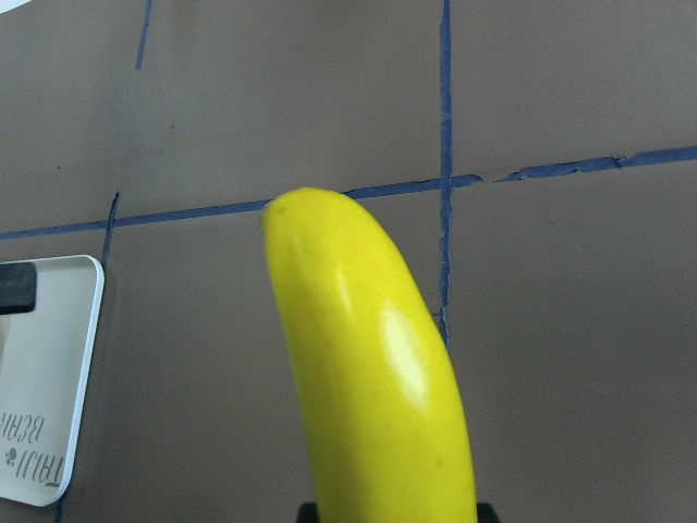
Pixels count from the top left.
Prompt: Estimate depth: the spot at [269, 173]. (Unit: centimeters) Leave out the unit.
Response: 50.7

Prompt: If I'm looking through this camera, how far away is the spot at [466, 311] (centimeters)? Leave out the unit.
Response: 38.9

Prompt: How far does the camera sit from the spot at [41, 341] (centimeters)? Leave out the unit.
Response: 59.2

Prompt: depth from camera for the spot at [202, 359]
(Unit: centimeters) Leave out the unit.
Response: 48.7

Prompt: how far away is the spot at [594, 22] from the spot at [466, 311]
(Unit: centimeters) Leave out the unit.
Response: 25.2

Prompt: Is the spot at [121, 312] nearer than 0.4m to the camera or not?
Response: no

